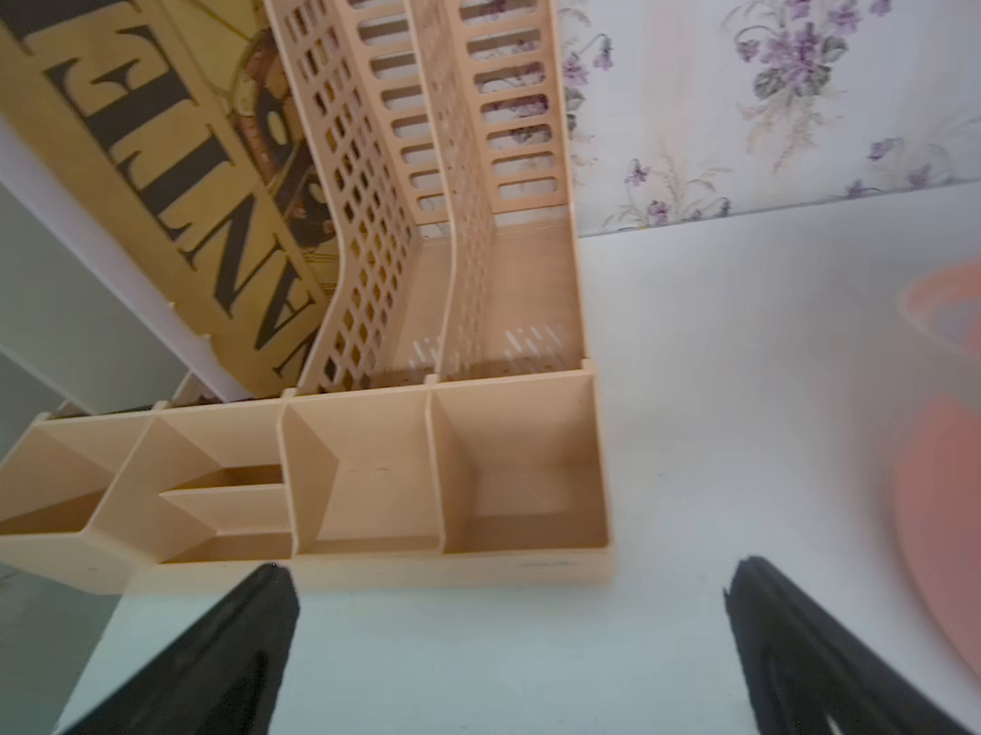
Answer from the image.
Teleop check — nudging the hand 20cm forward, would it still be short of the beige organizer at 434,427?
Options: No | Yes
=> No
Relative to the gripper, how far over to the left or right is the beige organizer at 434,427?
Options: 3.9cm to the left | 3.9cm to the right
=> 3.9cm to the left
